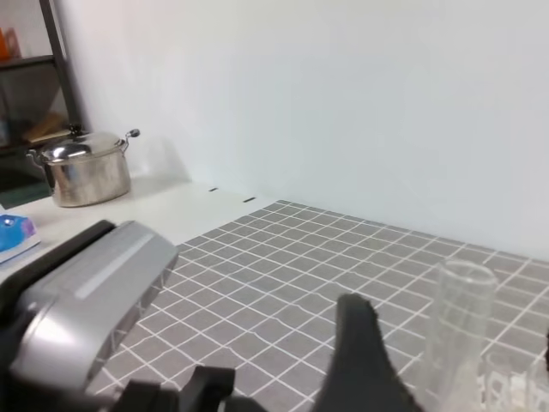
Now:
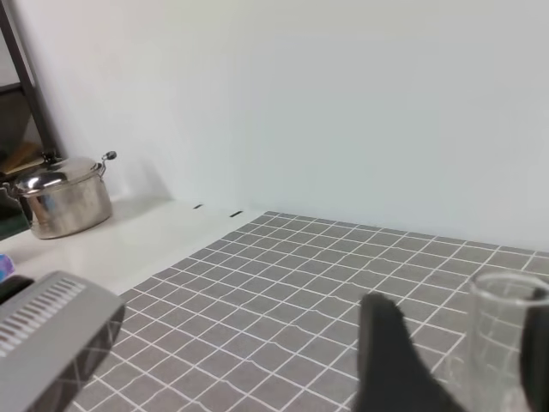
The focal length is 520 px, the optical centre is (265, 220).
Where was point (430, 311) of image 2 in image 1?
[425, 303]
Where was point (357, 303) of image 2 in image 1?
[356, 290]
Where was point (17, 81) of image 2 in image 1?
[50, 53]
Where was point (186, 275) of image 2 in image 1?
[198, 252]
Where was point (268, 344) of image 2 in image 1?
[270, 319]
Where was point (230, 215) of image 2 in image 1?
[243, 201]
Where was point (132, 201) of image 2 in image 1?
[150, 179]
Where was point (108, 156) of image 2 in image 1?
[132, 134]
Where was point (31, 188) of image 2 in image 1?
[56, 157]
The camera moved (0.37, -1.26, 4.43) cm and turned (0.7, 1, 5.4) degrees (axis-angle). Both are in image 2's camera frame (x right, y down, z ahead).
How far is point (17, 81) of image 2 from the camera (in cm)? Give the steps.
Same point in image 1: (50, 53)
Lens distortion: small
Without the rotation = (50, 53) rotated by (-0.7, -1, -5.4) degrees = (26, 80)
Parallax in x = 26 − 17 = 9 px, too small to triangulate
Estimated depth ≈ 154.0 cm
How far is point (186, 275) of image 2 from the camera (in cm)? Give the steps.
Same point in image 1: (198, 252)
Lens distortion: small
Without the rotation = (198, 252) rotated by (-0.7, -1, -5.4) degrees = (192, 265)
Parallax in y = 265 − 275 = -10 px
Pixels from centre = 265 − 220 = 45 px
Depth = (focal length × move down − pixels from centre × move ahead) / parallax = (520 × (-1.26) − 45 × 4.43) / (-10) = (-655.2 − 199.35) / (-10) = -854.55 / (-10) = 85.5 cm
